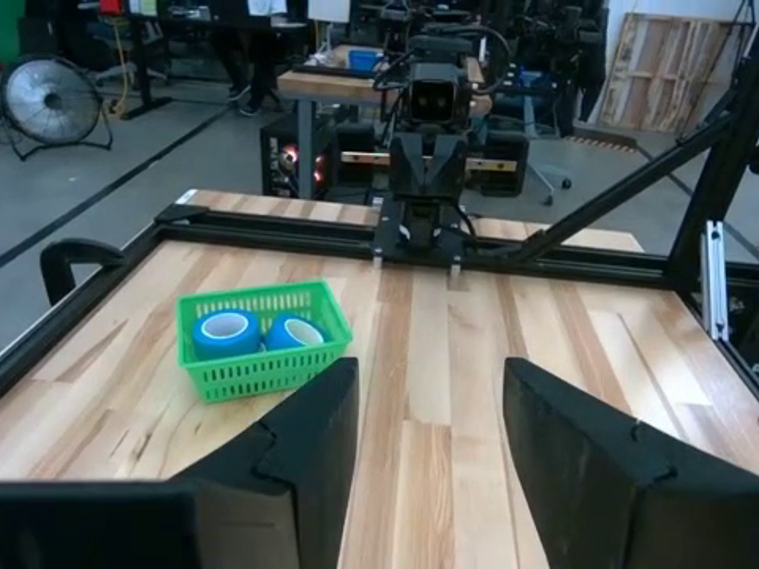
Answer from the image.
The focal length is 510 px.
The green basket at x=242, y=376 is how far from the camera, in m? 0.455 m, roughly.
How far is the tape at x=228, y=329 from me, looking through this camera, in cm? Looks like 49.1 cm.
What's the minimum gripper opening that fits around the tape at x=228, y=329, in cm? Something like 6.0 cm.
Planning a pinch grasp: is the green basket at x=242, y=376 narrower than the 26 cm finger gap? Yep.
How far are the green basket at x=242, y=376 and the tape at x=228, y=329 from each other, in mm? Approximately 58 mm.
